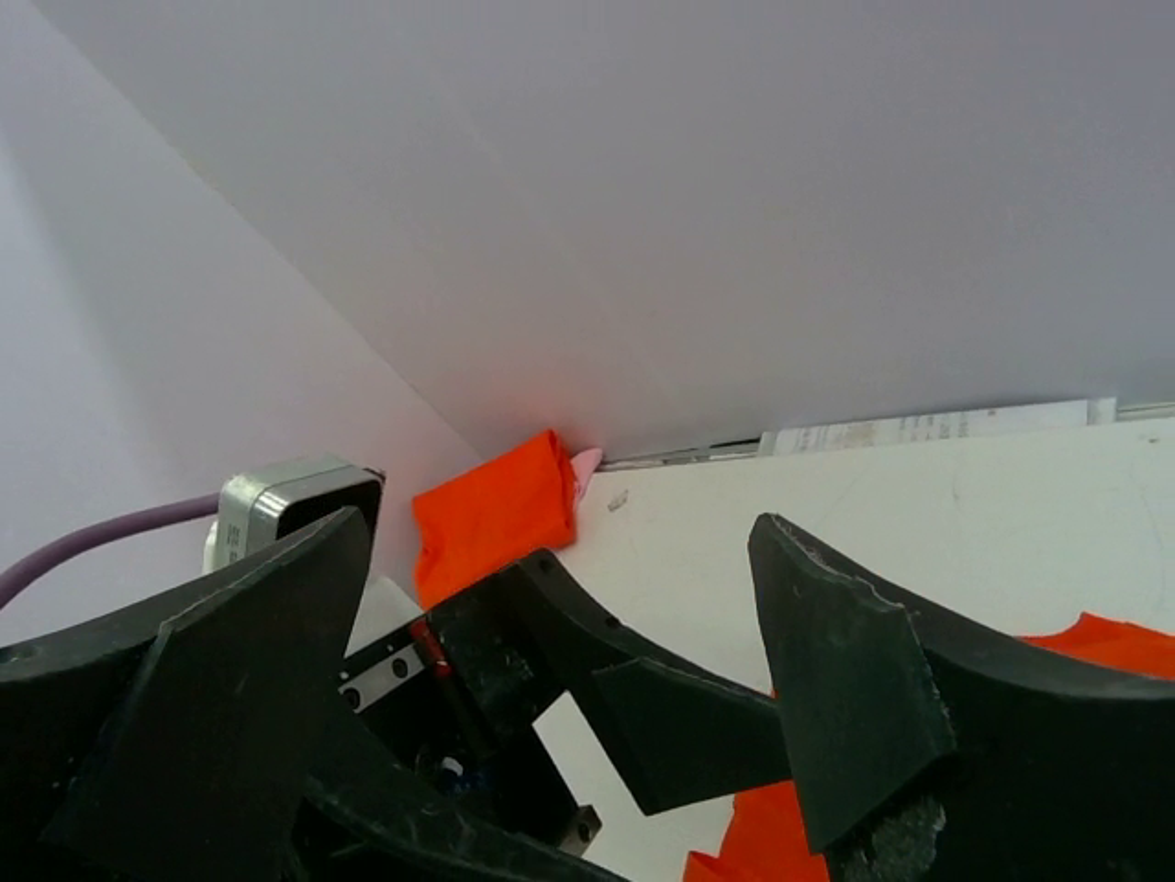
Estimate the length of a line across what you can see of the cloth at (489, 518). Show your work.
Real size ~ 22.7 cm
Edges: (421, 550), (574, 479)
Size in the image = sqrt((574 - 421)**2 + (550 - 479)**2) = 169 px
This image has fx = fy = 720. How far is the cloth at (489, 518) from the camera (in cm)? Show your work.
Depth = focal length * real size / size in the image = 720 * 22.7 / 169 = 96.7 cm
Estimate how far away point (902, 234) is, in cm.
54.2
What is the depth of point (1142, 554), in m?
0.46
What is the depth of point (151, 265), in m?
0.80
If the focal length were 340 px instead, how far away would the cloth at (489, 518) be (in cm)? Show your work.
Depth = focal length * real size / size in the image = 340 * 22.7 / 169 = 45.7 cm
